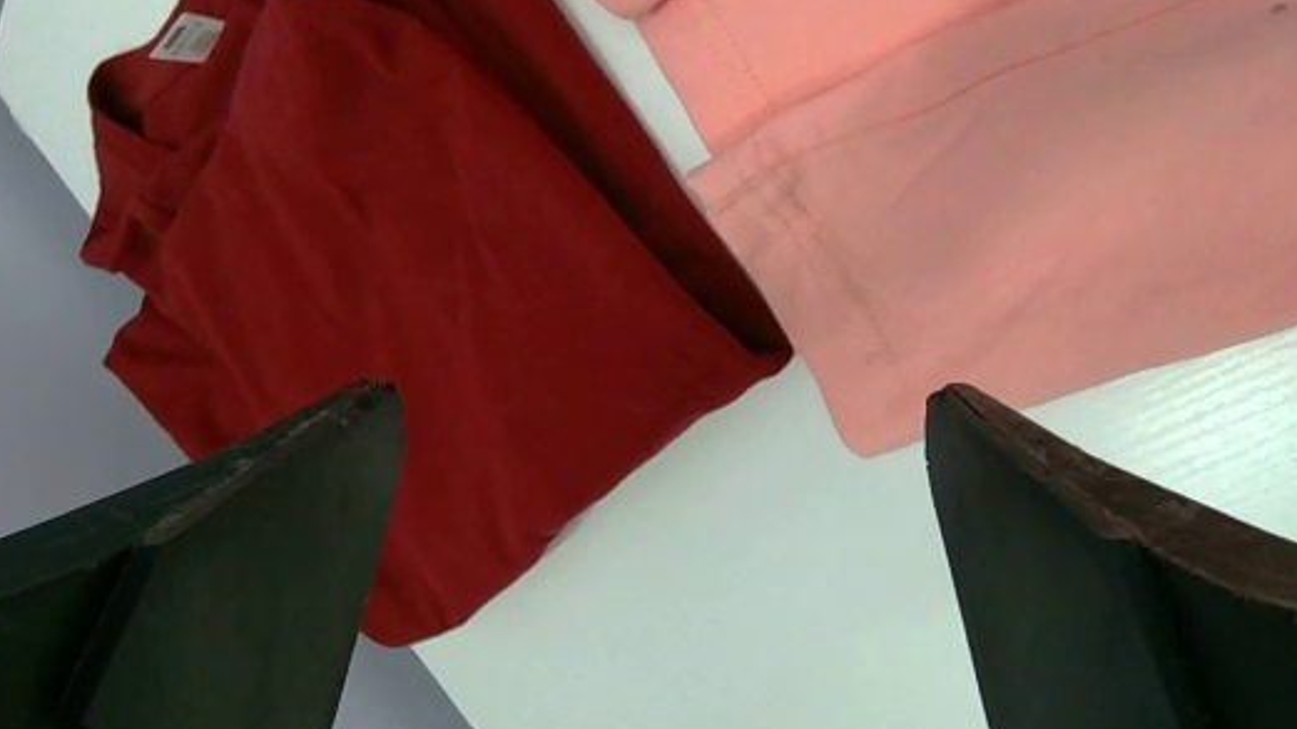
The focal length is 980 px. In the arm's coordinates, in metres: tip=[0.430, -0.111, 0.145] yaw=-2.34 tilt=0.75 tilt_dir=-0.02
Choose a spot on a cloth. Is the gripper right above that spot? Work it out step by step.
Cloth: pixel (402, 187)
Spot straight below the gripper: (922, 203)
Error right in the image ~ -0.166 m
Error up in the image ~ -0.015 m
Image right, in the arm's axes = (cos(yaw), sin(yaw)) = (cos(-2.34), sin(-2.34)) = (-0.696, -0.718)
Image up, in the arm's axes = (-sin(yaw), cos(yaw)) = (0.718, -0.696)
Move = error right * image right + error up * image up = -0.166 * (-0.696, -0.718) + (-0.015) * (0.718, -0.696) = (0.105, 0.130) m
Target = tip + move = (0.430, -0.111) + (0.105, 0.130) = (0.535, 0.019) m
Length of the move = sqrt(0.105**2 + 0.130**2) = 0.167 m
Lined up (within 0.02 m)? 0.167 >= 0.02, so no
